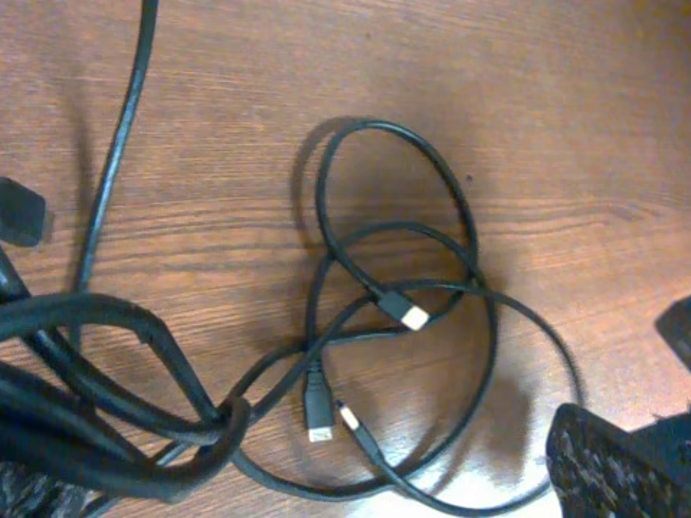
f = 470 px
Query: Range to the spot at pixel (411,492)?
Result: 252 millimetres
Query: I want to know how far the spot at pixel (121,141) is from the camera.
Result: 221 millimetres
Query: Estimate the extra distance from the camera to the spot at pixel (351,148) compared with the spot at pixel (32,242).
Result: 104 millimetres
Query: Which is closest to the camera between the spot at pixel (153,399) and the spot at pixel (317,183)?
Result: The spot at pixel (153,399)
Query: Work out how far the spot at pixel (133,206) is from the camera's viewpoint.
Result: 219 millimetres
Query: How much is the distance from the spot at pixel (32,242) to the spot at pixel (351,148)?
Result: 181 millimetres
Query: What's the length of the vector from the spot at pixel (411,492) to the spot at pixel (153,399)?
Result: 145 millimetres
